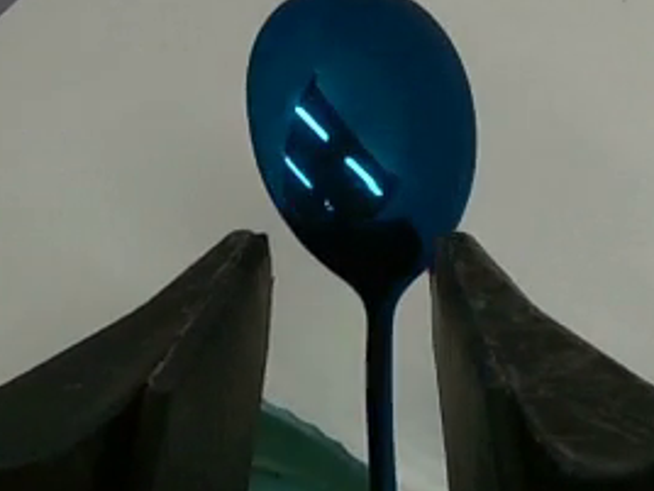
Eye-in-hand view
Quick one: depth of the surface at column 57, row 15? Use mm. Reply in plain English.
It's 363 mm away.

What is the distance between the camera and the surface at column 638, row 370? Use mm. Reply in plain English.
That's 257 mm.

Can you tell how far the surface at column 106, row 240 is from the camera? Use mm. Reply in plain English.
Its depth is about 313 mm.

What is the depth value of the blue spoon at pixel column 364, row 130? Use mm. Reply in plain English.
The depth is 145 mm.

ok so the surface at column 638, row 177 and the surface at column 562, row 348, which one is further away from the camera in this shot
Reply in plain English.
The surface at column 638, row 177 is more distant.

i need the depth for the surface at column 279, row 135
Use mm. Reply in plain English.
148 mm, roughly.

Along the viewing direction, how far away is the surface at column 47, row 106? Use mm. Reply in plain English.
It's about 344 mm away.

